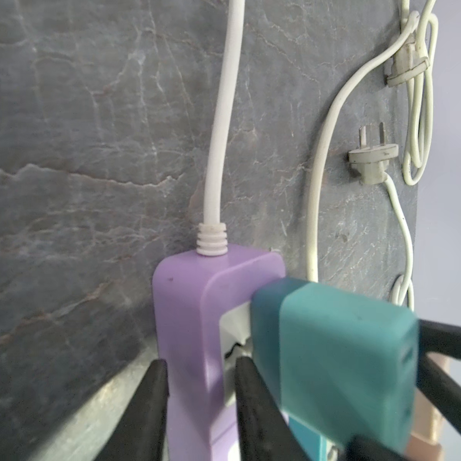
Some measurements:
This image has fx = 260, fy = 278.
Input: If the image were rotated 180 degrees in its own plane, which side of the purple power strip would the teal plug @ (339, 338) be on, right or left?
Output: left
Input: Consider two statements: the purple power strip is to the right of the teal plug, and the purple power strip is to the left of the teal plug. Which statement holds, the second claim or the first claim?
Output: the second claim
